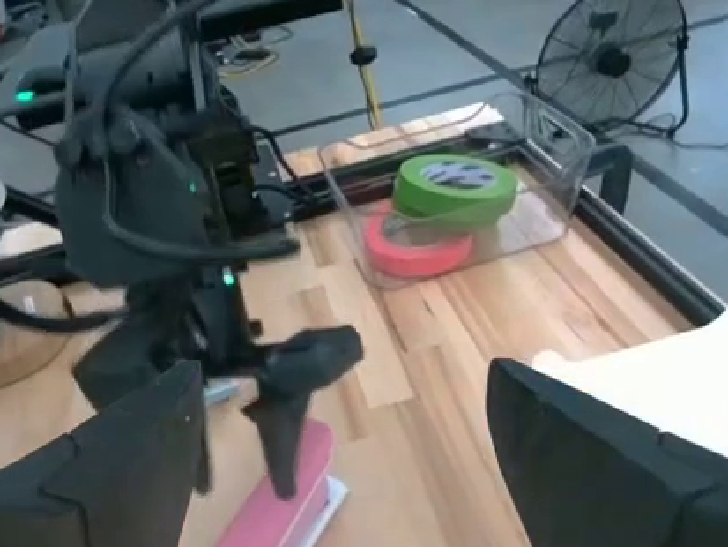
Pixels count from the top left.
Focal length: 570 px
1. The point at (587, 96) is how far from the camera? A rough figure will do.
231 cm
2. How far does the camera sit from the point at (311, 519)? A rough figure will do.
42 cm
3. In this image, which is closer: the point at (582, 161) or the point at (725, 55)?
the point at (582, 161)
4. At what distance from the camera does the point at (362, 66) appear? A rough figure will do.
133 cm
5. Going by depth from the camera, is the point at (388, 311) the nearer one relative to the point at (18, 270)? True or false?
true
